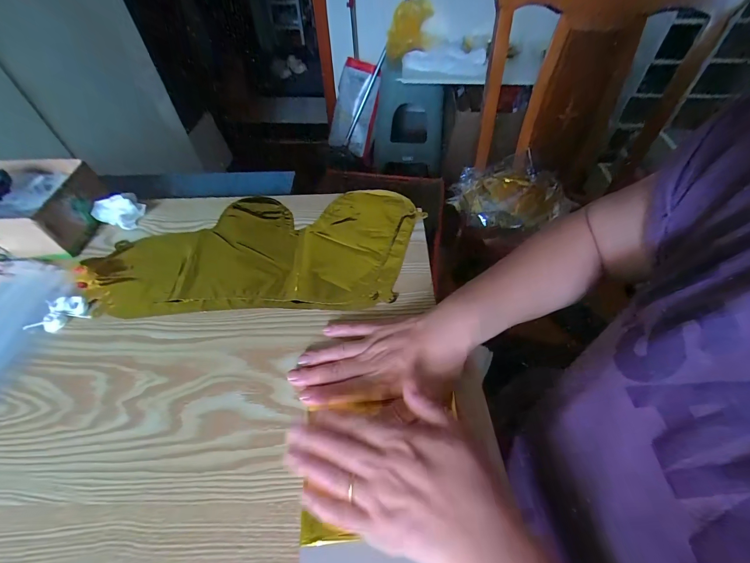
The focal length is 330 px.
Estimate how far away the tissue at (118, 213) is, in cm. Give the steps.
Edges: (91, 211), (145, 211)
Physical size ~ 7.9 cm
Apparent size = 145 - 91 = 54 px
Distance from the camera = focal length * physical size / apparent size = 330 * 7.9 / 54 = 48.3 cm
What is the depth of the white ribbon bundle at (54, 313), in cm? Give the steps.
Edges: (23, 329), (88, 302)
Physical size ~ 8.0 cm
Apparent size = sqrt((88 - 23)**2 + (329 - 302)**2) = 70 px
Distance from the camera = focal length * physical size / apparent size = 330 * 8.0 / 70 = 37.7 cm
